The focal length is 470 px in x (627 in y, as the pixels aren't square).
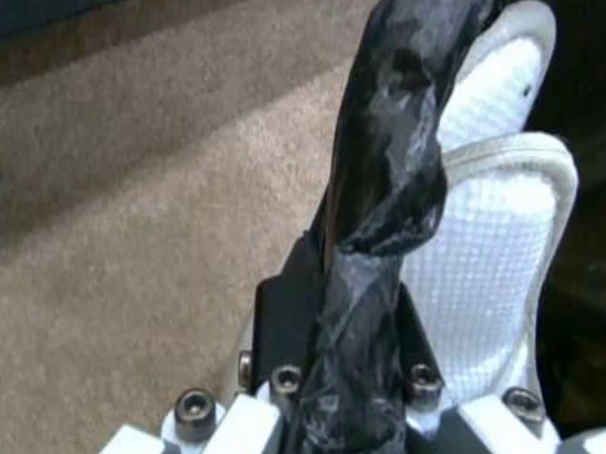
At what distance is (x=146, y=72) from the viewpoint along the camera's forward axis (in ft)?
1.789

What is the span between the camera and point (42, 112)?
0.471 m

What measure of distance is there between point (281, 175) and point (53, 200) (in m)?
0.246

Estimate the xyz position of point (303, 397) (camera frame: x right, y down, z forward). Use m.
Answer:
(0.000, 0.024, 0.088)

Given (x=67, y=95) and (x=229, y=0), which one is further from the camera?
(x=229, y=0)

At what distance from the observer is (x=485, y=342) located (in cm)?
17.9

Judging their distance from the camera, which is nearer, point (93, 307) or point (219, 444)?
point (219, 444)

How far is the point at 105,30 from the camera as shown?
1.796 feet

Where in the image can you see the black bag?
(387, 148)

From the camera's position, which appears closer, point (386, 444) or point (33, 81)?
point (386, 444)

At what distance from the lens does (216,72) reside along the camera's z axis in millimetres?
587

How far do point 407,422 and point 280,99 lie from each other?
54.4 cm

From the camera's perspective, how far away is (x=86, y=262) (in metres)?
0.426

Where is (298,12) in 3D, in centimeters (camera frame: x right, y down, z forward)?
(-0.9, -23.4, 69.7)

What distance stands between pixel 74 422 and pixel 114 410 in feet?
0.102

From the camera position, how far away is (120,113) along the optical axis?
0.508 m

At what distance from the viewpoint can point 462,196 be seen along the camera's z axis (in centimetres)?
14.8

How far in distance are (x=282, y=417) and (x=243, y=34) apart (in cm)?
59.5
